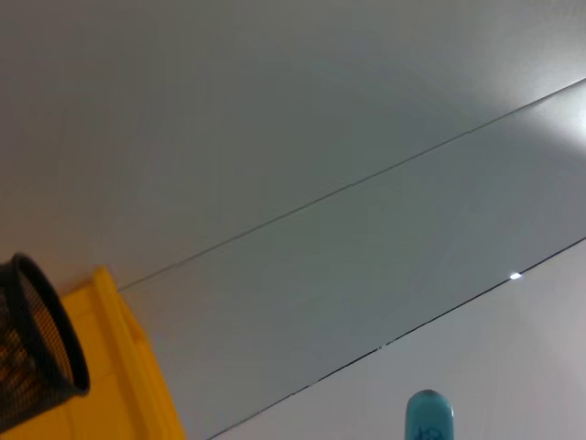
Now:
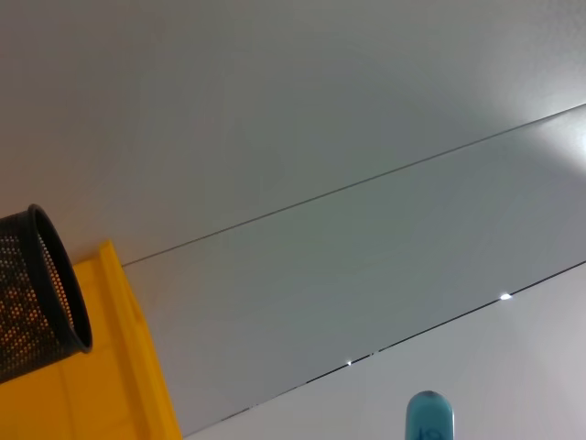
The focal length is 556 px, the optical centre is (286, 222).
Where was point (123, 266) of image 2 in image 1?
[119, 290]
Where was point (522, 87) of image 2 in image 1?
[516, 71]
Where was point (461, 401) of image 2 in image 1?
[473, 389]
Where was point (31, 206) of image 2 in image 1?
[15, 256]
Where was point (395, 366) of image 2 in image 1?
[403, 358]
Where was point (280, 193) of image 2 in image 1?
[275, 200]
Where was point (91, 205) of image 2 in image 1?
[80, 231]
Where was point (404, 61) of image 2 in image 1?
[393, 56]
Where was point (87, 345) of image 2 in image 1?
[83, 387]
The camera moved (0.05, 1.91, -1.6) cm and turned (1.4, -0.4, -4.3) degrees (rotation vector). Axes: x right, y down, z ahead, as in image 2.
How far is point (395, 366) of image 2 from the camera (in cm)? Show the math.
Same point in image 1: (403, 358)
Lens distortion: small
With the camera's turn undone = (403, 358) rotated by (-1.4, 0.4, 4.3) degrees = (397, 381)
Disparity in y = 381 - 366 = 15 px
Pixels from centre = 381 - 222 = 159 px
Depth = (focal length * move down - pixels from centre * move ahead) / disparity = (556 * 1.91 - 159 * (-1.6)) / 15 = (1061.96 - (-254.4)) / 15 = 1316.36 / 15 = 87.8 cm
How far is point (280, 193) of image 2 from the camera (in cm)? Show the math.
Same point in image 1: (275, 200)
Lens distortion: small
With the camera's turn undone = (275, 200) rotated by (-1.4, 0.4, 4.3) degrees = (280, 213)
Disparity in y = 213 - 193 = 20 px
Pixels from centre = 213 - 222 = -9 px
Depth = (focal length * move down - pixels from centre * move ahead) / disparity = (556 * 1.91 - (-9) * (-1.6)) / 20 = (1061.96 - 14.4) / 20 = 1047.56 / 20 = 52.4 cm
